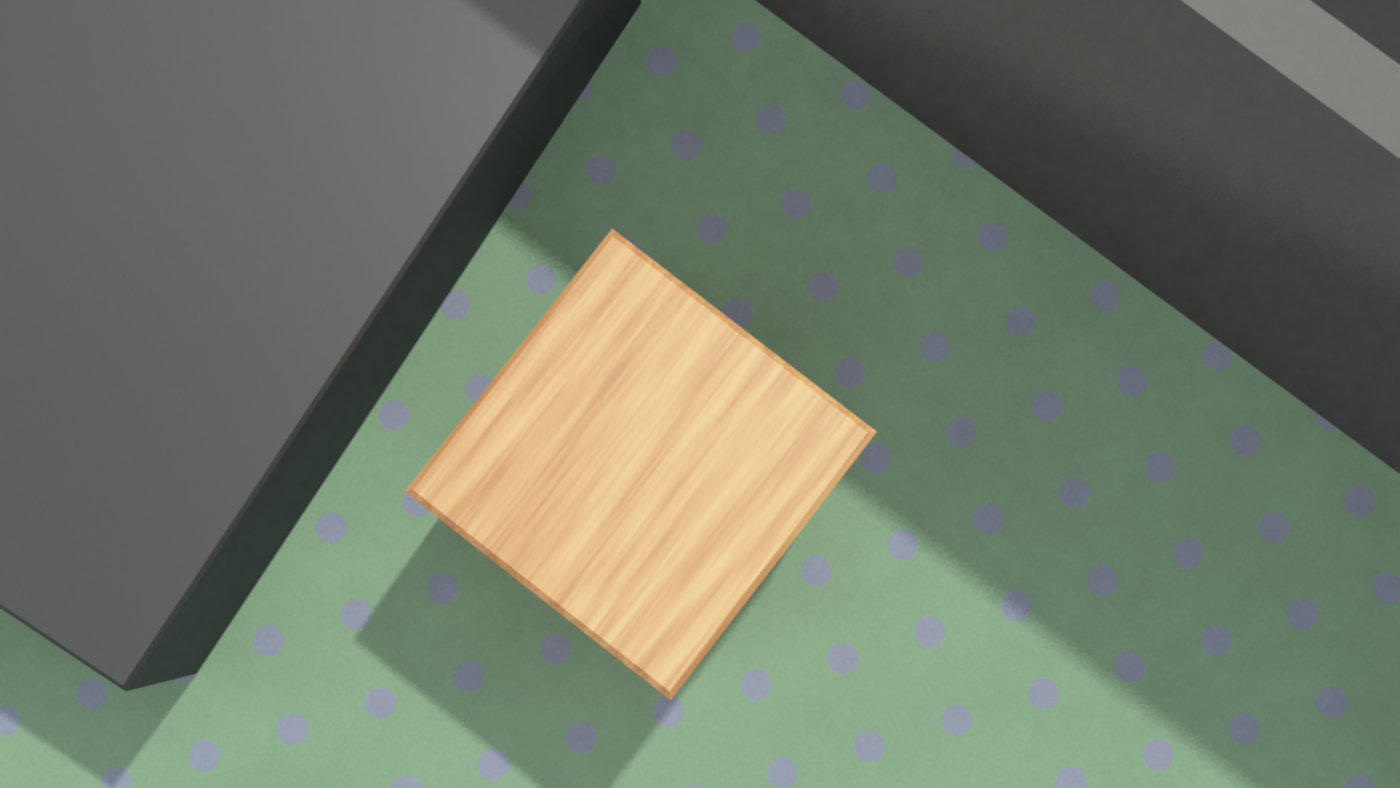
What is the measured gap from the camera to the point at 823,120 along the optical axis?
0.347m

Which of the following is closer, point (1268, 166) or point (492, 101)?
point (1268, 166)

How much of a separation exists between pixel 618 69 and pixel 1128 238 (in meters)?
0.105

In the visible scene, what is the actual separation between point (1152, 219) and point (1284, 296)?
0.087 feet

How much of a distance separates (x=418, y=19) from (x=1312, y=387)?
179 mm

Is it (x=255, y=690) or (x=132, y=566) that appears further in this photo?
(x=255, y=690)

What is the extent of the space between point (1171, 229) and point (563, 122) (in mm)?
120

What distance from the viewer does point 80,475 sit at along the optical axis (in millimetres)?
296

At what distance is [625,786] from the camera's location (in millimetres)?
335

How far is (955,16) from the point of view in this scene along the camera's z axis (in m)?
0.284

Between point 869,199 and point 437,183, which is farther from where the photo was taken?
point 869,199

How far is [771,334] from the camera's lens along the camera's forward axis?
0.343 meters

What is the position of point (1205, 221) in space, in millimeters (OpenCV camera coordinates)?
(85, -29, 290)

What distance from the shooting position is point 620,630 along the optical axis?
0.927ft

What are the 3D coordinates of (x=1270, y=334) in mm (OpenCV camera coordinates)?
(105, -11, 319)

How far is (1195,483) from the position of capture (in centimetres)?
34.0

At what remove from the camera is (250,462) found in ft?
0.974
